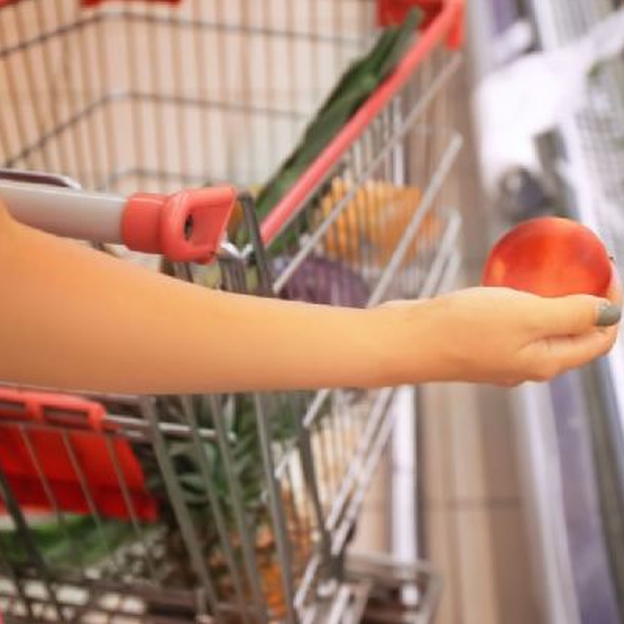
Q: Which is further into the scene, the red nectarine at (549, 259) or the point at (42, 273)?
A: Farther: the red nectarine at (549, 259)
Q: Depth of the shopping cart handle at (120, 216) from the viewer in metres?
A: I'd estimate 1.138 m.
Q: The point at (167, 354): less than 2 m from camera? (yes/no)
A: Yes.
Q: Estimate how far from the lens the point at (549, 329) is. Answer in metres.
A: That's 1.064 m.
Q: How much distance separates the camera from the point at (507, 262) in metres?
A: The depth is 1.172 m.
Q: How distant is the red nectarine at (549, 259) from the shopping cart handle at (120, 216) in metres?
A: Around 0.254 m, point to point.
